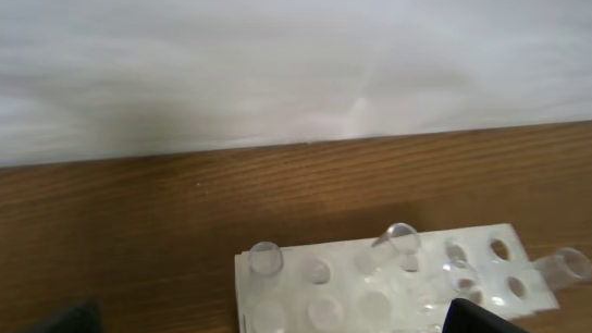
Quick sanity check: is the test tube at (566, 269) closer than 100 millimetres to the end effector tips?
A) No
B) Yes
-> A) No
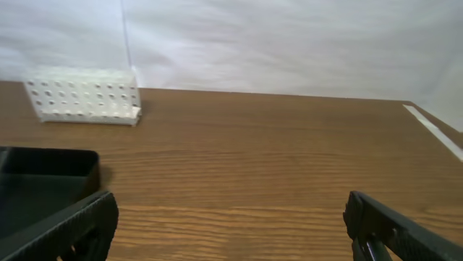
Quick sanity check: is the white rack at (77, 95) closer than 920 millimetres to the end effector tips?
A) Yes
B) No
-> A) Yes
